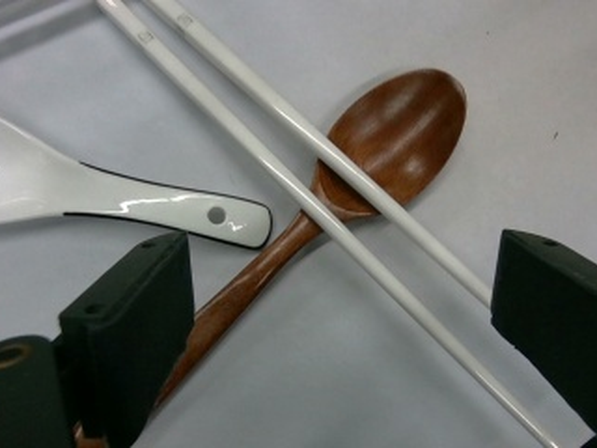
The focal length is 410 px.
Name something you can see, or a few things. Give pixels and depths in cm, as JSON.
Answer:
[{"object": "white ceramic spoon", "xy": [12, 178], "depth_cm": 14.5}, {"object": "wooden spoon", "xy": [402, 131], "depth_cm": 14.5}]

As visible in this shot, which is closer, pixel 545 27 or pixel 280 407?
pixel 280 407

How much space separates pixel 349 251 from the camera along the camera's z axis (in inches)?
5.79

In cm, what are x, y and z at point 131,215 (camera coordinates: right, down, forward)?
(-5.6, -0.3, 13.8)

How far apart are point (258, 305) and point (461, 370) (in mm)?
81

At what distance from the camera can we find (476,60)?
0.560 ft

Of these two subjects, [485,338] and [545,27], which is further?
[545,27]

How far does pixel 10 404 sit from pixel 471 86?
0.18 metres

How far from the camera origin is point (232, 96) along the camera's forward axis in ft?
0.52

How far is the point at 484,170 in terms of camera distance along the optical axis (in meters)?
0.16

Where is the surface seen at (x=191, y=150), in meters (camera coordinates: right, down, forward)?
(-0.040, -0.028, 0.153)

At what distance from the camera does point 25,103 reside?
149mm

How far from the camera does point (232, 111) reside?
15.7 centimetres

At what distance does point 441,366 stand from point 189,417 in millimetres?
93

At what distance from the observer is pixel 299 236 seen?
14.3 centimetres

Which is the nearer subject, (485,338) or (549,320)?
(549,320)

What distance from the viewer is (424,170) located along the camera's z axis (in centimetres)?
14.7

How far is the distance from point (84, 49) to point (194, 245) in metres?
0.09
